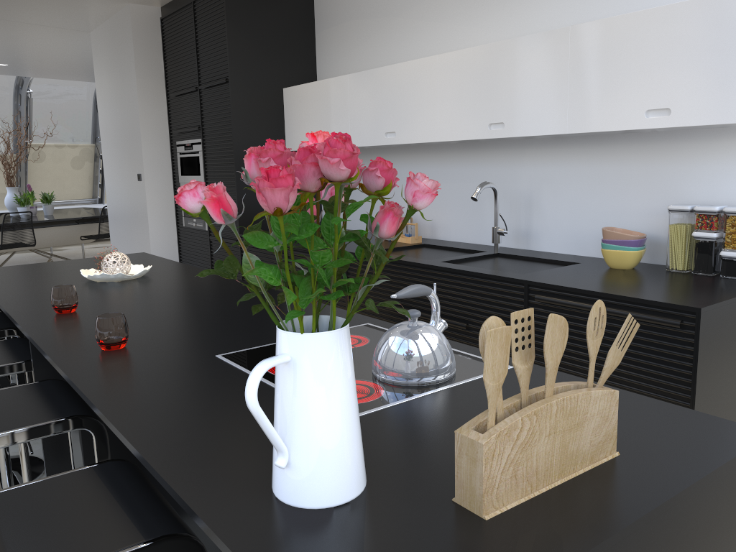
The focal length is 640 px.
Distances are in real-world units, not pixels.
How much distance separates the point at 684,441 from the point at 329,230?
0.82 m

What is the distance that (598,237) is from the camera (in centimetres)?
351

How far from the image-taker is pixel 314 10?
5399 millimetres

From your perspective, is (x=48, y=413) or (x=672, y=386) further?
(x=672, y=386)

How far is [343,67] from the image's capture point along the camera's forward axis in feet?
17.0

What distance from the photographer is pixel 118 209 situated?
23.0 feet

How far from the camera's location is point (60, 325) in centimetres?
228

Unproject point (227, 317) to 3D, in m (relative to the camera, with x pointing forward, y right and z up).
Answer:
(2.34, -0.52, -0.15)

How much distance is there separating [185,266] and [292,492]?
2755 mm

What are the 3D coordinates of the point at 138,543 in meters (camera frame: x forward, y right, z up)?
(1.14, -0.41, -0.48)

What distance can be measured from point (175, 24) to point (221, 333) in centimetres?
460

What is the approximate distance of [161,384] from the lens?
1629 millimetres

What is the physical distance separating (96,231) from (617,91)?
27.9ft

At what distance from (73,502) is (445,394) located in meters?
0.83

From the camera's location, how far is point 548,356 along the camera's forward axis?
3.42 feet

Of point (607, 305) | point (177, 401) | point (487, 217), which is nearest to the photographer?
point (177, 401)

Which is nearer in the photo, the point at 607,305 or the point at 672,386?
the point at 672,386

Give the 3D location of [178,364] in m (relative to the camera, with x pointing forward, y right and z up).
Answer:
(1.80, -0.53, -0.25)

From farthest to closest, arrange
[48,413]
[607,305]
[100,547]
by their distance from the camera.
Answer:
1. [607,305]
2. [48,413]
3. [100,547]

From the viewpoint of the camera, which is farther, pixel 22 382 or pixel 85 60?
pixel 85 60

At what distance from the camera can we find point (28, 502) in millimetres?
1288

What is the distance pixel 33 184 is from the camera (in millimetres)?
11981

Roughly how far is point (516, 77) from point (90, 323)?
243 cm
